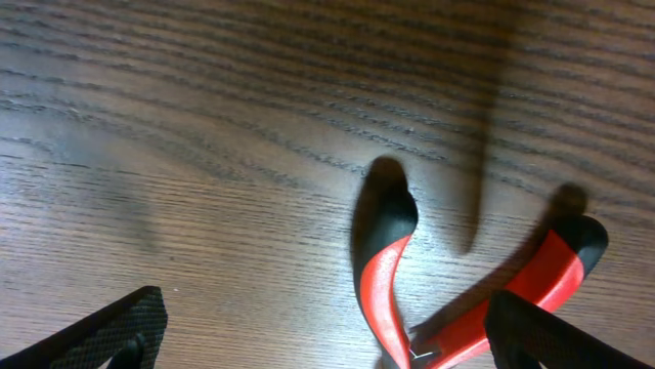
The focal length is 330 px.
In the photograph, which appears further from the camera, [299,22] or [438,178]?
[438,178]

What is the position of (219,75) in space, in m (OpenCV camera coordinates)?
(-0.025, -0.025, 0.077)

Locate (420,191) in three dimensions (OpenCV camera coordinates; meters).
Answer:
(0.027, 0.002, 0.094)

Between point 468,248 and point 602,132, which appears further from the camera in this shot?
point 468,248

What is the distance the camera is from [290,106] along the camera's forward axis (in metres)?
0.081

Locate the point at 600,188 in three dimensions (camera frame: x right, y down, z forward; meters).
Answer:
(0.079, 0.001, 0.094)

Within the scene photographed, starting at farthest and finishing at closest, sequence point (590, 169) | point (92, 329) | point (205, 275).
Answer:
point (205, 275), point (590, 169), point (92, 329)

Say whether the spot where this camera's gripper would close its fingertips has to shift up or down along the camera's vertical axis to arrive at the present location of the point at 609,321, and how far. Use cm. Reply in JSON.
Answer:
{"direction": "down", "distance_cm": 1.8}

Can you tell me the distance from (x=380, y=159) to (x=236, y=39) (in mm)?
45

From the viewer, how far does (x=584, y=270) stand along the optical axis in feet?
0.303

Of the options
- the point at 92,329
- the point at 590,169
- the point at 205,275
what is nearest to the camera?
the point at 92,329

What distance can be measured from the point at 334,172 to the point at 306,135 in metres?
0.013

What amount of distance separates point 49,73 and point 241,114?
4.5 cm

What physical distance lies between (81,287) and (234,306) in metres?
0.054

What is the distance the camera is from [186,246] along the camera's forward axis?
10.6cm

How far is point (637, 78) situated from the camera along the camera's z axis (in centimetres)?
7.8

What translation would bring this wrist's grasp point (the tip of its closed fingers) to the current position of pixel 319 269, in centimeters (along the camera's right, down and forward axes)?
(-0.1, -0.6, 1.6)

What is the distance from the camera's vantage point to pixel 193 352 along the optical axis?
136 mm

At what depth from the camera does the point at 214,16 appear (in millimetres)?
71

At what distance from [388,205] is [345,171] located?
0.015 metres

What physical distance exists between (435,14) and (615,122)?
56mm

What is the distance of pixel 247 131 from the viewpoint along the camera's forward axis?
0.085 m

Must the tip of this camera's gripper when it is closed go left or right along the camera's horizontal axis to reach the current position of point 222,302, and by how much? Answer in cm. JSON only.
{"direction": "left", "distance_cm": 3.7}

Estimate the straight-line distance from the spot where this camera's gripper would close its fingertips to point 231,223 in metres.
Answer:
0.036

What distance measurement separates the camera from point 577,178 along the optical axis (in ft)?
0.303

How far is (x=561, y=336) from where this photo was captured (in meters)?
0.066
